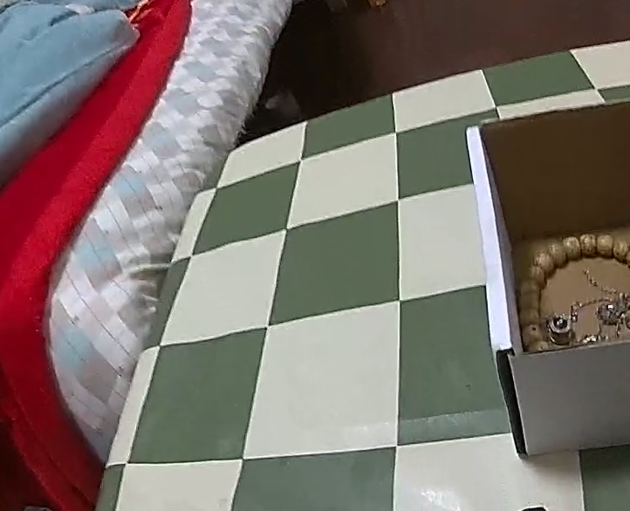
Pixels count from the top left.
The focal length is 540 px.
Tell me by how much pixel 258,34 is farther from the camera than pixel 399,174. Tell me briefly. The camera's distance to pixel 258,34 is greater than its distance to pixel 399,174 by 469 millimeters.
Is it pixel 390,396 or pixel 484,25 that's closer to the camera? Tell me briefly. Comparing how far pixel 390,396 and pixel 484,25 are from the camera, the nearer is pixel 390,396.
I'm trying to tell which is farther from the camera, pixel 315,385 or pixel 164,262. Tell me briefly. Ranking pixel 315,385 and pixel 164,262 by depth, the farther comes out as pixel 164,262.
